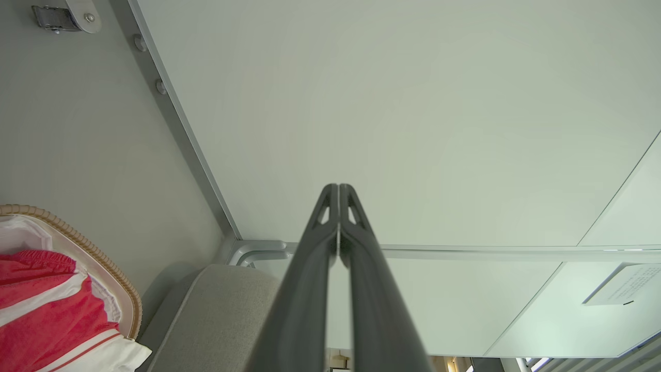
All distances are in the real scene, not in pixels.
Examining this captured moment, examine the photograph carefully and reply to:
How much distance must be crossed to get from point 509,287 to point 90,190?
1.237 meters

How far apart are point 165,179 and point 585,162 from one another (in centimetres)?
104.4

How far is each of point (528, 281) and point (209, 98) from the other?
3.779 ft

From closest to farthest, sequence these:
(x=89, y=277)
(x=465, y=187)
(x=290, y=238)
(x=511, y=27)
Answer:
(x=89, y=277) → (x=511, y=27) → (x=465, y=187) → (x=290, y=238)

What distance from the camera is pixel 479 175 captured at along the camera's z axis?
637mm

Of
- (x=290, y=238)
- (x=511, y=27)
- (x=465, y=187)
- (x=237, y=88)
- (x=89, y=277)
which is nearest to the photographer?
(x=89, y=277)

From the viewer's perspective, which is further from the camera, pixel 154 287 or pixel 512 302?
pixel 512 302

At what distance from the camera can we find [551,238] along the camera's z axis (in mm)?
749

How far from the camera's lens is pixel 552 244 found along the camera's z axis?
0.765 meters

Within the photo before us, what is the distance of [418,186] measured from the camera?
684 mm

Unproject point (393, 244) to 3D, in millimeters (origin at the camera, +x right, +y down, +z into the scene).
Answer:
(209, 222, 836)

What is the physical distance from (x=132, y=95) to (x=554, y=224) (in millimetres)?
1157

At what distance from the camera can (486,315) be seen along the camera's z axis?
39.96 inches

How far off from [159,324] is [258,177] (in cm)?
42.1

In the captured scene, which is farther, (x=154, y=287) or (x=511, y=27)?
(x=154, y=287)

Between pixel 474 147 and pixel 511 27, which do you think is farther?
pixel 474 147

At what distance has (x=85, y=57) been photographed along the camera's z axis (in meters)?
0.447

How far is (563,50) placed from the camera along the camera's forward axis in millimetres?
450

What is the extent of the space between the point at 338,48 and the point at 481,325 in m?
1.252

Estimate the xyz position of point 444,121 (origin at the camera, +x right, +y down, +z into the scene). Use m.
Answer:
(0.258, -0.127, 0.564)

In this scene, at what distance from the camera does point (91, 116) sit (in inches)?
18.12

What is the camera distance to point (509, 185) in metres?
0.641

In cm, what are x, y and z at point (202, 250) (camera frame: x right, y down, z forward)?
(-40.5, 23.2, 78.6)
